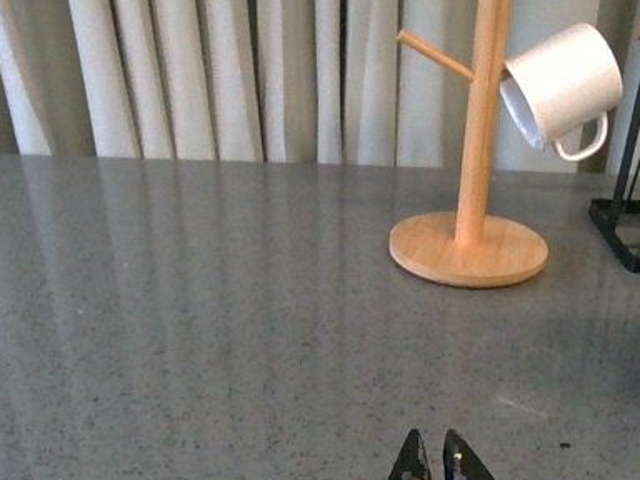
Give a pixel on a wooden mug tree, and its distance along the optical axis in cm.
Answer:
[469, 240], 52.1 cm

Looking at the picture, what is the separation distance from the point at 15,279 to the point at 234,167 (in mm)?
297

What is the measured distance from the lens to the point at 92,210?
617 millimetres

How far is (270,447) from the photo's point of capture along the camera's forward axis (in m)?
0.32

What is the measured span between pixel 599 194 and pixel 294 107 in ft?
1.10

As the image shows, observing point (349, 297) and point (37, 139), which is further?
point (37, 139)

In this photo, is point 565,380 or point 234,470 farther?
point 565,380

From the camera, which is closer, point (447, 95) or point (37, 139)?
point (447, 95)

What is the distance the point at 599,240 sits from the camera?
22.48 inches

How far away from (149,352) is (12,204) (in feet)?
1.01

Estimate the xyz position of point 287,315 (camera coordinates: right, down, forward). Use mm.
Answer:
(-21, 51, 445)

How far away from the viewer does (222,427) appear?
337 millimetres

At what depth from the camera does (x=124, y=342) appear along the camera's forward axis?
0.41 metres

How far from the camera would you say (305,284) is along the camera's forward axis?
19.17 inches

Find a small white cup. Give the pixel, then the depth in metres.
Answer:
[564,85], 0.453 metres

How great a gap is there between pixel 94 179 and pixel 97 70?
4.78 inches

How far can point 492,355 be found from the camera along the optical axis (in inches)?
15.78

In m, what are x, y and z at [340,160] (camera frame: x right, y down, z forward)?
(0.024, -0.087, 0.757)

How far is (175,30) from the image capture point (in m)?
0.70
